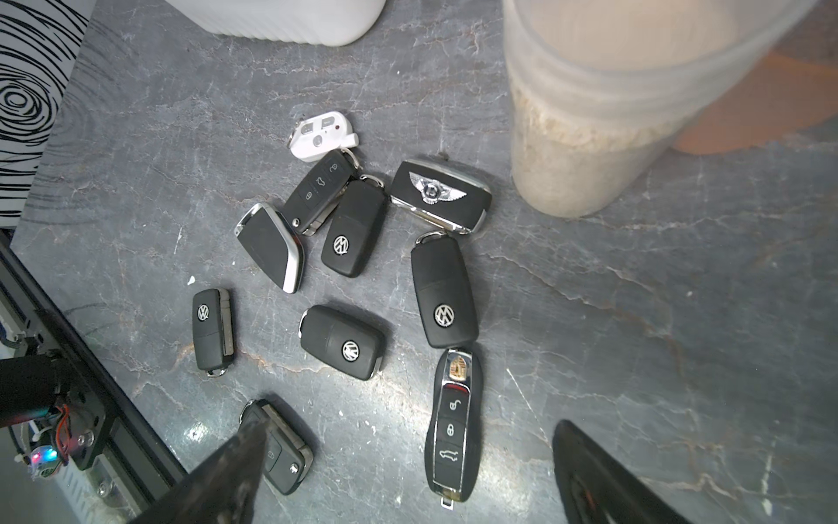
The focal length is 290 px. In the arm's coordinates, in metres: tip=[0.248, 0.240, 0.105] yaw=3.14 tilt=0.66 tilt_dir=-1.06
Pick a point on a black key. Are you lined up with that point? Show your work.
Black key: pixel (440, 277)
Going straight down, the gripper lands at: (463, 367)
Gap right in the image ~ -0.013 m
Gap up in the image ~ 0.050 m
Image right, in the arm's axes = (cos(yaw), sin(yaw)) = (cos(3.14), sin(3.14)) = (-1.000, 0.002)
Image up, in the arm's axes = (-sin(yaw), cos(yaw)) = (-0.002, -1.000)
Move = gap right * image right + gap up * image up = -0.013 * (-1.000, 0.002) + 0.050 * (-0.002, -1.000) = (0.013, -0.050) m
Goal = tip + move = (0.248, 0.240) + (0.013, -0.050) = (0.261, 0.190) m
Distance to move = sqrt(0.013**2 + (-0.050)**2) = 0.052 m
Lined up (within 0.02 m)? 0.052 >= 0.02, so no
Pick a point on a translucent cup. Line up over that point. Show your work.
Translucent cup: pixel (598, 121)
Going straight down, the gripper lands at: (463, 367)
Gap right in the image ~ 0.055 m
Gap up in the image ~ 0.083 m
Image right, in the arm's axes = (cos(yaw), sin(yaw)) = (cos(3.14), sin(3.14)) = (-1.000, 0.002)
Image up, in the arm's axes = (-sin(yaw), cos(yaw)) = (-0.002, -1.000)
Move = gap right * image right + gap up * image up = 0.055 * (-1.000, 0.002) + 0.083 * (-0.002, -1.000) = (-0.055, -0.083) m
Goal = tip + move = (0.248, 0.240) + (-0.055, -0.083) = (0.193, 0.157) m
Distance to move = sqrt((-0.055)**2 + (-0.083)**2) = 0.100 m
Lined up already (within 0.02 m)? 0.100 >= 0.02, so no
